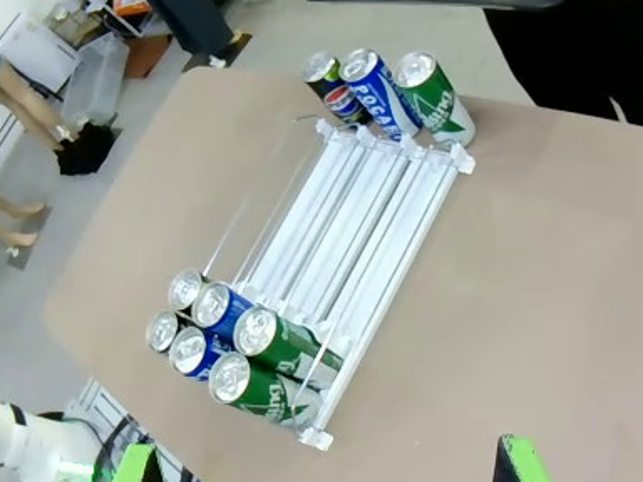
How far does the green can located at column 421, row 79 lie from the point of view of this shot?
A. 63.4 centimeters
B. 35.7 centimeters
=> A
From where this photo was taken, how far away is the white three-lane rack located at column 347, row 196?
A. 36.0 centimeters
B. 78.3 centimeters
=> B
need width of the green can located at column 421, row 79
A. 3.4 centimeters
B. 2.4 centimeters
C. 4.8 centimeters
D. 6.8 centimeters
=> C
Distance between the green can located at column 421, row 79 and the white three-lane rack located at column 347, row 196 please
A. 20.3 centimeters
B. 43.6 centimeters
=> A
